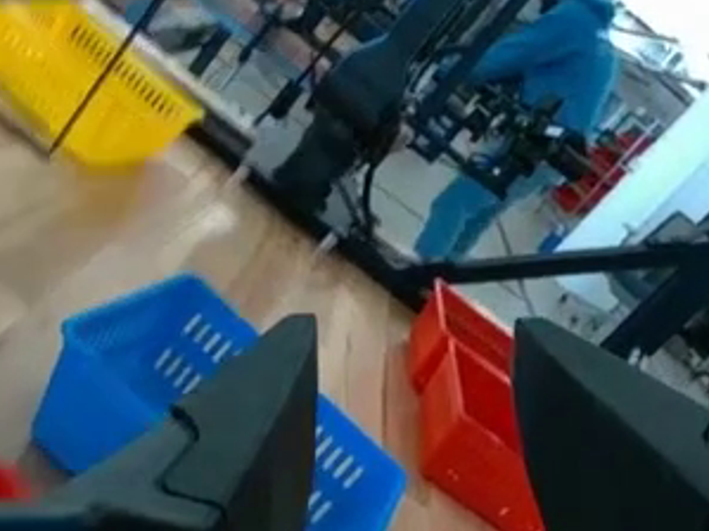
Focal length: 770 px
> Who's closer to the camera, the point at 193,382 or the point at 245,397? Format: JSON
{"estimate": "point at 245,397"}
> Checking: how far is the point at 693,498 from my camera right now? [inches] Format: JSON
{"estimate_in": 2.4}
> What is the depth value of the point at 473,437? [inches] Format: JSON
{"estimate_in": 20.6}
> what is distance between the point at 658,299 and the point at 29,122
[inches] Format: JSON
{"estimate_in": 24.2}
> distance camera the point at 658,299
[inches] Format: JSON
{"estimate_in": 31.1}
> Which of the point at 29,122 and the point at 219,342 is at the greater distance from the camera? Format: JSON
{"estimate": "point at 29,122"}
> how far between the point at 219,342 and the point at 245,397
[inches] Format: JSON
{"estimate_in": 13.3}
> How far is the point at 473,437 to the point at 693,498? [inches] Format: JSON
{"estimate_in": 18.7}
